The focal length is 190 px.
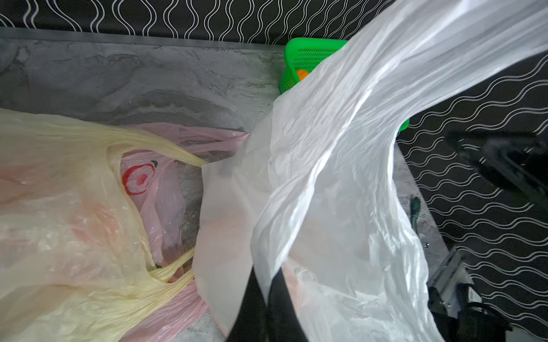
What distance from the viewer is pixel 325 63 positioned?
3.75 inches

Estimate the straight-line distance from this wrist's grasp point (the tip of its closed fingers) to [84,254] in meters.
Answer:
0.25

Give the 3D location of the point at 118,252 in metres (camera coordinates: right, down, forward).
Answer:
(-0.186, 0.105, 0.235)

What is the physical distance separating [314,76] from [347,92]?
2.2 cm

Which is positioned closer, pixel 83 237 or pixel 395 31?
pixel 395 31

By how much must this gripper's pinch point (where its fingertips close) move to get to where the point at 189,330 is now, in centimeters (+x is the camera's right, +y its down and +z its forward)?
(-11.7, 17.9, 18.2)

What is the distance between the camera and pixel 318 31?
0.60m

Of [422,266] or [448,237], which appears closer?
[422,266]

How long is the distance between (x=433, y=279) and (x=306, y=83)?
2.337 feet

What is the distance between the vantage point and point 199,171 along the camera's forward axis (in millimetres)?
348

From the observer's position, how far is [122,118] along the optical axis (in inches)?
12.55

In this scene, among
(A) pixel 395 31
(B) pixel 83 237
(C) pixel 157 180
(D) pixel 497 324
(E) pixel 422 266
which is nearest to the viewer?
(A) pixel 395 31

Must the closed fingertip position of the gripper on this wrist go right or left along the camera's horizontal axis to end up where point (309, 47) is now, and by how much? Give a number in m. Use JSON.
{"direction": "right", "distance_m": 0.094}

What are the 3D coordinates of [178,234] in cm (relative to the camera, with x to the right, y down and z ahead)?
(-14.6, 10.8, 30.4)

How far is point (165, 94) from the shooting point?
1.185 feet

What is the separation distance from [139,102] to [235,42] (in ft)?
0.94

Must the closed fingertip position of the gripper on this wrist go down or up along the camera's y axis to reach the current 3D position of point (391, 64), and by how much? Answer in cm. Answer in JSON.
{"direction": "up", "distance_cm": 8.9}

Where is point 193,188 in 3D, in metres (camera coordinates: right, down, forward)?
(-0.134, 0.043, 0.335)

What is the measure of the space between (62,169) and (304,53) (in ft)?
1.57

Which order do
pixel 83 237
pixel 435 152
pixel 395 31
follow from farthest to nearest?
pixel 435 152 > pixel 83 237 > pixel 395 31

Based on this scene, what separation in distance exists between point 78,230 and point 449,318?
26.50 inches

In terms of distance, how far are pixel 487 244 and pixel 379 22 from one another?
82.9cm

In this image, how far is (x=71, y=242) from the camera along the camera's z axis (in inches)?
8.43

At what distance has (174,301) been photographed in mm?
278

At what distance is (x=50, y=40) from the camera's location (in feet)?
1.01

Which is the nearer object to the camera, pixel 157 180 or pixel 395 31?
pixel 395 31

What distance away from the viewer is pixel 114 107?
0.32 metres
